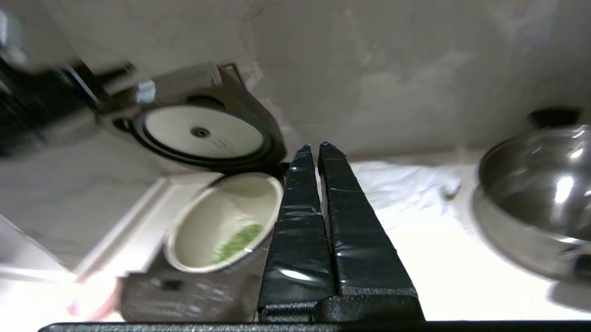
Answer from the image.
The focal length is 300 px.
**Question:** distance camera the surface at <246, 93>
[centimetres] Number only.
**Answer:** 43.8

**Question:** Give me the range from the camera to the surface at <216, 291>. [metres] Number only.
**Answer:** 0.381

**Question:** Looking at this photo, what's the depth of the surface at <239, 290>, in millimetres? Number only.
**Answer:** 379

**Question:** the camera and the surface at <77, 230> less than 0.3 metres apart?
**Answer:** no

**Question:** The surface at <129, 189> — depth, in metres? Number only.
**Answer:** 0.934

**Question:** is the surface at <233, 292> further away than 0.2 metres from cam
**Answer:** yes

